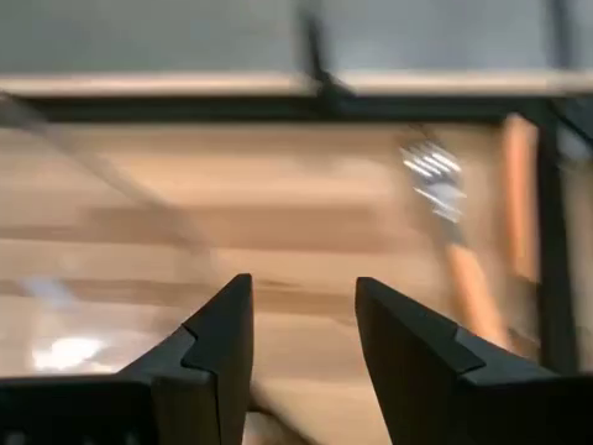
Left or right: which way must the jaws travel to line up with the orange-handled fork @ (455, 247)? right
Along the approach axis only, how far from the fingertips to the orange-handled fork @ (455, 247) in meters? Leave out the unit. 0.156
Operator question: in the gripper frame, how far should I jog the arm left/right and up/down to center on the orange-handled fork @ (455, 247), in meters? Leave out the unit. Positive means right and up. (0.112, -0.058)
